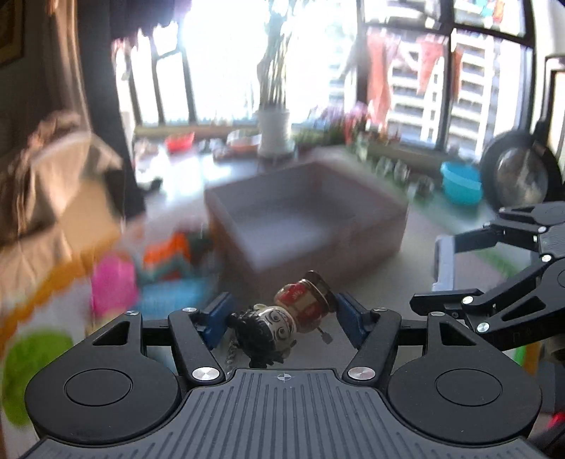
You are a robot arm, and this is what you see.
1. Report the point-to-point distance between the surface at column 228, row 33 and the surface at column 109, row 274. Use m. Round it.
2.8 meters
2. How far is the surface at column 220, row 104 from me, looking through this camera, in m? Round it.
2.6 meters
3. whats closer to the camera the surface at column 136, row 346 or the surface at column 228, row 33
the surface at column 136, row 346
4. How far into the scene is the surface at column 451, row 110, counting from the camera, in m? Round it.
1.5 meters
